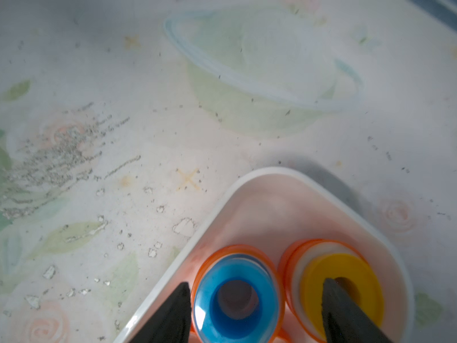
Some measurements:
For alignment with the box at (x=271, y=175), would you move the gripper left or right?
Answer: right
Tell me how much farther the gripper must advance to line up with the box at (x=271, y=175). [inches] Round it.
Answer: 3
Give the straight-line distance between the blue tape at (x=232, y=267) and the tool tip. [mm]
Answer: 49
